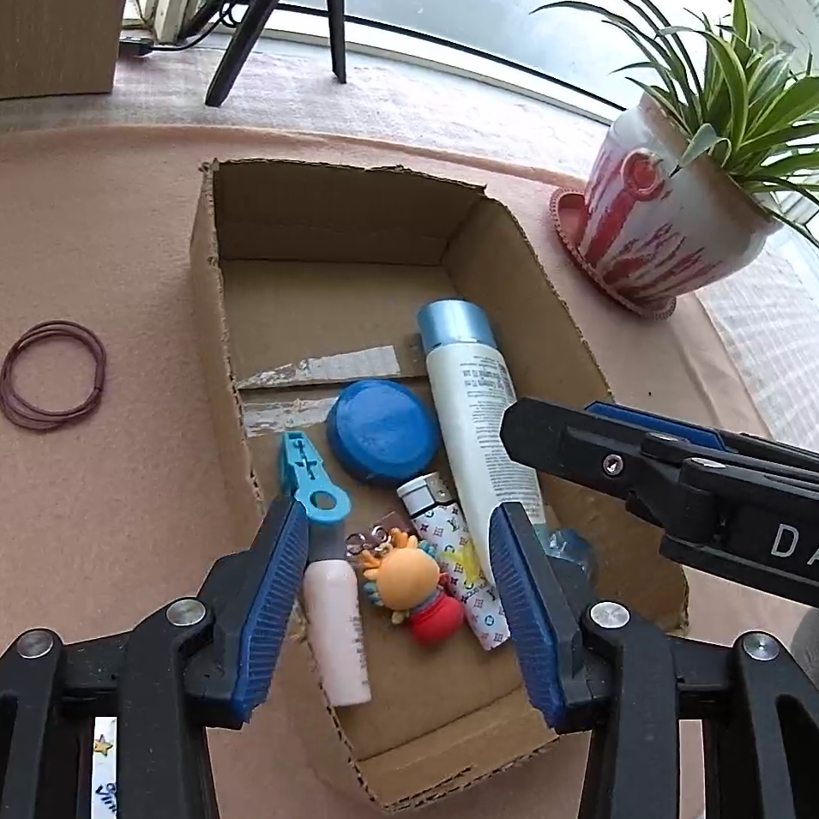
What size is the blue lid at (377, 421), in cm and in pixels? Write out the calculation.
Real size ≈ 5.1 cm
Endpoints: (357, 380), (407, 481)
Size in pixels = √((407 − 357)² + (481 − 380)²) = 113 px
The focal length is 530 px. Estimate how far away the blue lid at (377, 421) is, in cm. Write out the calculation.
Depth = focal length × real size / size in pixels = 530 × 5.1 / 113 = 23.9 cm
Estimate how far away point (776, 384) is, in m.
0.500
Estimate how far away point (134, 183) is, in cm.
26.6
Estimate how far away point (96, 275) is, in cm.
22.7
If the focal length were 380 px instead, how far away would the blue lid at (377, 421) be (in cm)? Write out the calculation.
Depth = focal length × real size / size in pixels = 380 × 5.1 / 113 = 17.2 cm
